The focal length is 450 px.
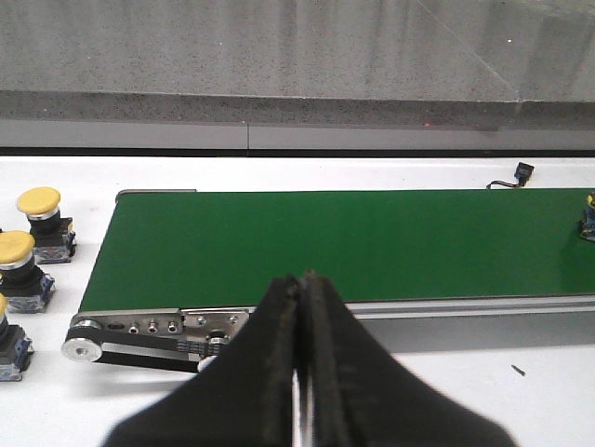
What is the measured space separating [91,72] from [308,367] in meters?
0.619

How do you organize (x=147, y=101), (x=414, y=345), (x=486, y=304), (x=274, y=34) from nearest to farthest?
(x=486, y=304) → (x=414, y=345) → (x=147, y=101) → (x=274, y=34)

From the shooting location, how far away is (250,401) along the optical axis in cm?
6.1

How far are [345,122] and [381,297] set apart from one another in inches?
12.38

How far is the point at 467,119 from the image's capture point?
2.098 feet

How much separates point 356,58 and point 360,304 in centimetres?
47.1

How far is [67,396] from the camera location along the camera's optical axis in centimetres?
36.3

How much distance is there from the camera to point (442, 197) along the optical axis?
1.596 ft

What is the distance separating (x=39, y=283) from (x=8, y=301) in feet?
0.097

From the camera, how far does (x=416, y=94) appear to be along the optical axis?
0.627m

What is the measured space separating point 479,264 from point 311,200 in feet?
0.557

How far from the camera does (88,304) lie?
0.350 metres

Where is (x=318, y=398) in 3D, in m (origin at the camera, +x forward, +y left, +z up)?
(0.070, -0.003, -0.030)

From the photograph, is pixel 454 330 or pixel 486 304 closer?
pixel 486 304

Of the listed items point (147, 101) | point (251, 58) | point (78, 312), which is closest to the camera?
point (78, 312)

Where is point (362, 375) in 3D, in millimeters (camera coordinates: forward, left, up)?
(69, -10, -26)

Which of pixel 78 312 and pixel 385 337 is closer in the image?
pixel 78 312

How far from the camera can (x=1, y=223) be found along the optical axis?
0.517m

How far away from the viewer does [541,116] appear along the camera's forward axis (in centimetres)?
64.7

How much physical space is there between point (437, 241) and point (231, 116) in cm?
32.1

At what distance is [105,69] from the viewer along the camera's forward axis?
625mm

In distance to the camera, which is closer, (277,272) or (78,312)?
(78,312)

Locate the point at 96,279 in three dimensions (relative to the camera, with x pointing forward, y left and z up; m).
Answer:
(0.371, 0.163, -0.062)
